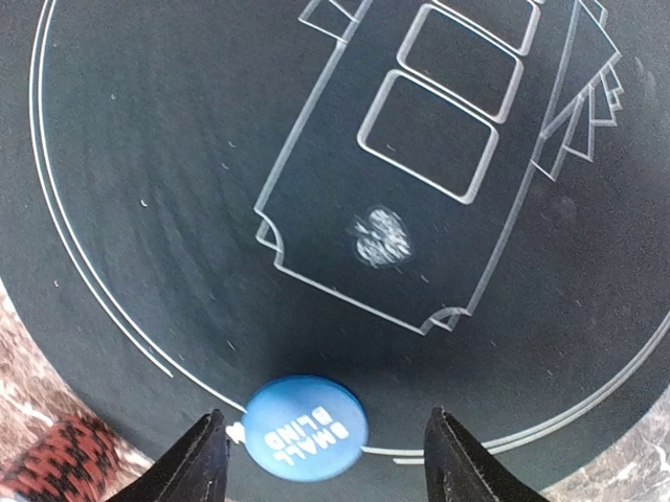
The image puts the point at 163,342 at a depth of 5 in.
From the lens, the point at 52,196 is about 4 in away.
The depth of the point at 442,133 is 5 in.
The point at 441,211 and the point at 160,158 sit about 4 in from each other.
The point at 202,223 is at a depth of 5 in.
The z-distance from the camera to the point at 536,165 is 5 in.
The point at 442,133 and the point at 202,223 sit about 4 in from each other.
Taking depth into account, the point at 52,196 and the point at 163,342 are 3 in apart.
